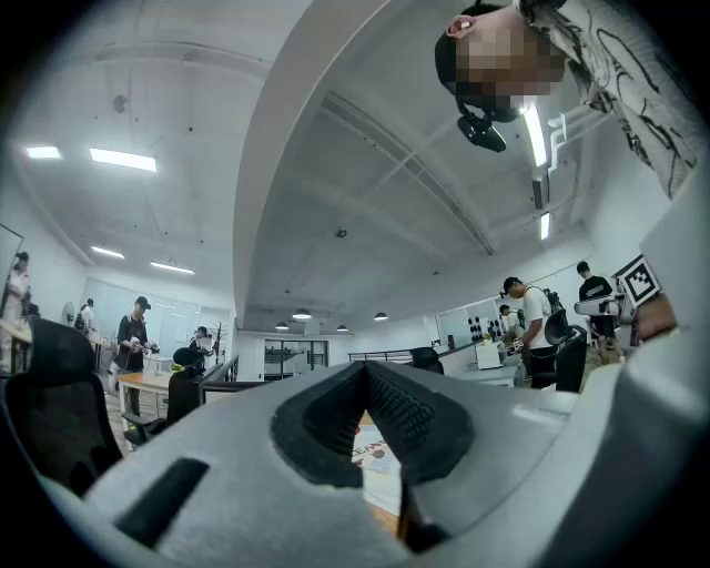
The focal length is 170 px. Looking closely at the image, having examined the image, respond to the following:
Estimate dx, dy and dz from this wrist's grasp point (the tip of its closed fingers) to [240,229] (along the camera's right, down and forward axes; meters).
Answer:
(-1.051, -0.496, 1.111)

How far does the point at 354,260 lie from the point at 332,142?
9.524 ft

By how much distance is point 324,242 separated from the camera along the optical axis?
11.978 feet

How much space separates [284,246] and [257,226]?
251.5cm

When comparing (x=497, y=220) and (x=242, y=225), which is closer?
(x=242, y=225)

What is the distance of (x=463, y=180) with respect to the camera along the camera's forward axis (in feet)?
7.437

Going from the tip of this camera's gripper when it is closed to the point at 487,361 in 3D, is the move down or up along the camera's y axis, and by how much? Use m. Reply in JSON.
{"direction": "down", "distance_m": 0.856}

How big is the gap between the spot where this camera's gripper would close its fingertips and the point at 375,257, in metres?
4.384

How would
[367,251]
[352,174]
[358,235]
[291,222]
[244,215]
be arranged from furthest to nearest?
[367,251] → [358,235] → [291,222] → [352,174] → [244,215]

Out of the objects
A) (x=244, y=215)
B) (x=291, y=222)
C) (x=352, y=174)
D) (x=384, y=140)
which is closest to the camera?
(x=244, y=215)

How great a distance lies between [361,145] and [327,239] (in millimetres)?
2050

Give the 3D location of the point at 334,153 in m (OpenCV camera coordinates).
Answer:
(-0.374, -1.753, 1.970)

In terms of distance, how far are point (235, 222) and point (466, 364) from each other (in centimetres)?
329.0

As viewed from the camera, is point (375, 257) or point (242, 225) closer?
point (242, 225)

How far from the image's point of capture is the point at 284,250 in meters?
3.671

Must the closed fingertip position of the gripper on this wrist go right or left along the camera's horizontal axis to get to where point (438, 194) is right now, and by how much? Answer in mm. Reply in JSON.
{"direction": "right", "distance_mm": 1314}

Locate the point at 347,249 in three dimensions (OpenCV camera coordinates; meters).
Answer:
(-0.332, -0.760, 3.981)

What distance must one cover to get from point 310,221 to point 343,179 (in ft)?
3.549

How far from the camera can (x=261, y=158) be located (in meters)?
0.728

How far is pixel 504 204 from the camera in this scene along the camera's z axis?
2695mm

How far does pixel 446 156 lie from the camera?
191.3cm

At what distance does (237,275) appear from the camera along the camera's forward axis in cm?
199.0

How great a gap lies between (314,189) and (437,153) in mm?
1928

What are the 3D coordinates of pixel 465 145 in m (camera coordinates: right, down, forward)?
(1.445, -1.880, 1.729)

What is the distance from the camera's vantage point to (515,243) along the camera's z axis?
12.780 ft

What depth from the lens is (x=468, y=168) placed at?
205.5 cm

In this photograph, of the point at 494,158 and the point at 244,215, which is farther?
the point at 494,158
